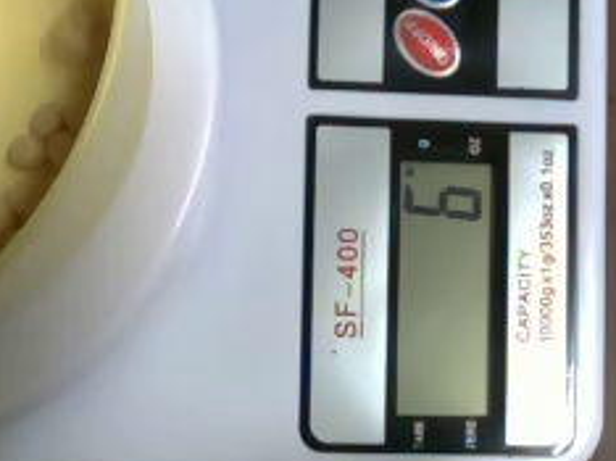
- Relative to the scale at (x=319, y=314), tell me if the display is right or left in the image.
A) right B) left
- A
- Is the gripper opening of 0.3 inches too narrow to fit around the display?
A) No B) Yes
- B
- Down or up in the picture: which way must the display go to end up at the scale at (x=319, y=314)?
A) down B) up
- A
